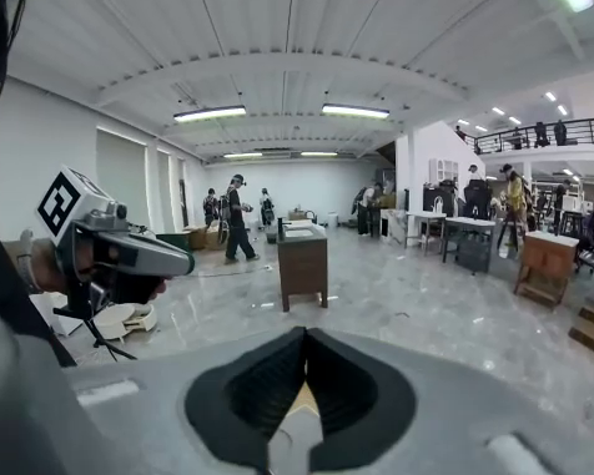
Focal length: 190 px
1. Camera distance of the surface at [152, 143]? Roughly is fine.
Close to 3.5 meters.
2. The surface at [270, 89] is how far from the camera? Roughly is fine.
It's 2.6 meters away.
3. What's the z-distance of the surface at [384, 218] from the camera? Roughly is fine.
4.3 meters.
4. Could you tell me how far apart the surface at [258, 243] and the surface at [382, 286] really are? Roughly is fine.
Close to 3.4 meters.
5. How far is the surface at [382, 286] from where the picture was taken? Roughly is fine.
2.3 meters from the camera.
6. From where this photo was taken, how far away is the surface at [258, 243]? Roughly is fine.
5.0 meters or so.
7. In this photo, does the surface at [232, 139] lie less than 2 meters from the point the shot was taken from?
nope
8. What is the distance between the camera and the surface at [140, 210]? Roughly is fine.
The surface at [140, 210] sits about 3.4 meters away.
